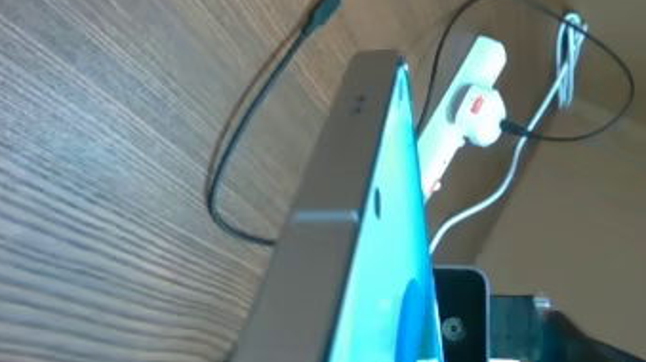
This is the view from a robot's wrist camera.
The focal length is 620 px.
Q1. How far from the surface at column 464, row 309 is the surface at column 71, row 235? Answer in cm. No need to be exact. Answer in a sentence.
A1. Taking depth into account, the surface at column 71, row 235 and the surface at column 464, row 309 are 21 centimetres apart.

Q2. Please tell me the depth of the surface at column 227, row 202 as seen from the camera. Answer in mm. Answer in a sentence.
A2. From the viewpoint of this photo, the surface at column 227, row 202 is 412 millimetres away.

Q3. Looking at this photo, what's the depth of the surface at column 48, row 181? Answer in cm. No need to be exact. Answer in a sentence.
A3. In this image, the depth of the surface at column 48, row 181 is roughly 30 centimetres.

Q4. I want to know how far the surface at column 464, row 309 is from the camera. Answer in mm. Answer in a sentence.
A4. From the viewpoint of this photo, the surface at column 464, row 309 is 214 millimetres away.

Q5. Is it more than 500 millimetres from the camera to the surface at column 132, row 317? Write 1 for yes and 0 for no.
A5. 0

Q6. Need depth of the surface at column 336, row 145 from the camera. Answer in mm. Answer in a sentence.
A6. Relative to the camera, the surface at column 336, row 145 sits at a depth of 87 millimetres.

